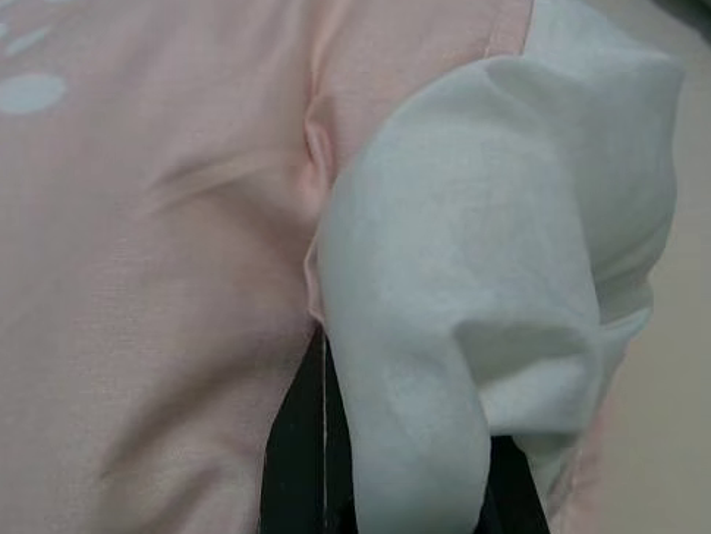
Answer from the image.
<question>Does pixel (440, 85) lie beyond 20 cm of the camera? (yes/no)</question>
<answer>no</answer>
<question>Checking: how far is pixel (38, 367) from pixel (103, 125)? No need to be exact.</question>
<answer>5 cm</answer>
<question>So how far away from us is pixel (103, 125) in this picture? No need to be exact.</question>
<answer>11 cm</answer>
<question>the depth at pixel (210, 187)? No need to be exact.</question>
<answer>10 cm</answer>
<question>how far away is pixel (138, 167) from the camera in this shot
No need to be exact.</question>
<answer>10 cm</answer>
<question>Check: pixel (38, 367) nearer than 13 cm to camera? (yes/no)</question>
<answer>yes</answer>
